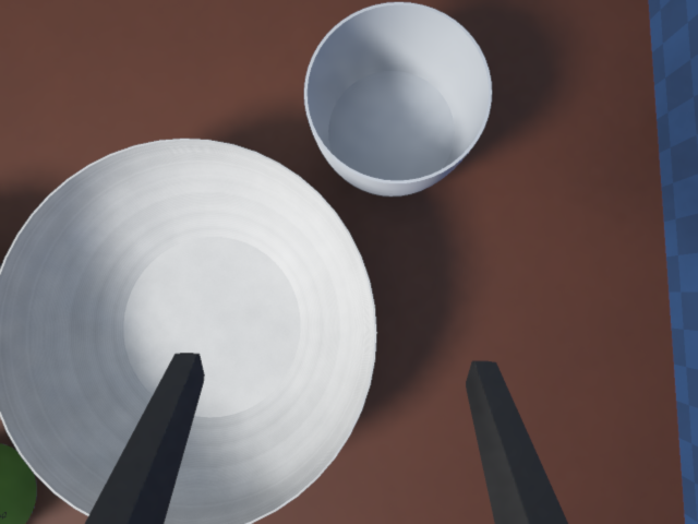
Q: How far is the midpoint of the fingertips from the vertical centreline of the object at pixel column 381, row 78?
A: Approx. 15 centimetres
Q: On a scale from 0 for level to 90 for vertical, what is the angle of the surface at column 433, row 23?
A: Approx. 89°
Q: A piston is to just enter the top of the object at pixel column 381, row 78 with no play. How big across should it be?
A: Approx. 11 centimetres
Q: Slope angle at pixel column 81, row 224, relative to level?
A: Approx. 52°
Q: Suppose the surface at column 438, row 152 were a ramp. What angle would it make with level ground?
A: Approx. 0°
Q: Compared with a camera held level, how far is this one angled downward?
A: Approx. 85°
